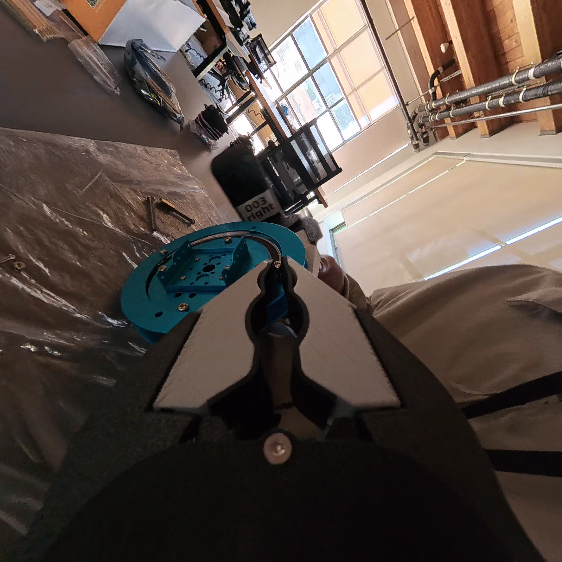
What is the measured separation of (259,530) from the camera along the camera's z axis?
41mm

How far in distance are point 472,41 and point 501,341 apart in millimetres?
5080

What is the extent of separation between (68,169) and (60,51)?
0.471 feet

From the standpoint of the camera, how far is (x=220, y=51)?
6.963 feet

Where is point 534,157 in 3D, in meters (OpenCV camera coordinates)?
(2.662, -1.292, 2.686)

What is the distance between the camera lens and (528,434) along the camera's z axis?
17.2 centimetres

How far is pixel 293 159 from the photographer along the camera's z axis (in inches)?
83.01

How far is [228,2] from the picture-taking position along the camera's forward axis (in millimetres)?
2144

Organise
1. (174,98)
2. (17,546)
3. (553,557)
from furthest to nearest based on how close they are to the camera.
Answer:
(174,98)
(553,557)
(17,546)

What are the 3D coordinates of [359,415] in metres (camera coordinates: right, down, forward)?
(0.019, 0.033, 0.062)

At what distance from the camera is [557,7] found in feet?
7.836

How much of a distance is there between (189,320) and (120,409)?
33mm

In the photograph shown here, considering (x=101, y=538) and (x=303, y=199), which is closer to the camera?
(x=101, y=538)

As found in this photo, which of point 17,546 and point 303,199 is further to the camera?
point 303,199

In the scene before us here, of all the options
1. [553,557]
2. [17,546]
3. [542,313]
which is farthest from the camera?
[542,313]

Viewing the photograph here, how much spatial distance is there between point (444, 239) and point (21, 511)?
3.318 meters

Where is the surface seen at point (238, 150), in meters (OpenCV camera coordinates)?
(-0.040, -0.120, 0.236)

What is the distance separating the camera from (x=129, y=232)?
199 mm

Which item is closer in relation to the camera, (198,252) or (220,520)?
(220,520)

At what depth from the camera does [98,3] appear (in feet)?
0.845

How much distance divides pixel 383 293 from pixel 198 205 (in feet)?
0.924

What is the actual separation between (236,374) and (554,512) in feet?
0.654

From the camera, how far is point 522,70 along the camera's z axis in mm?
2530
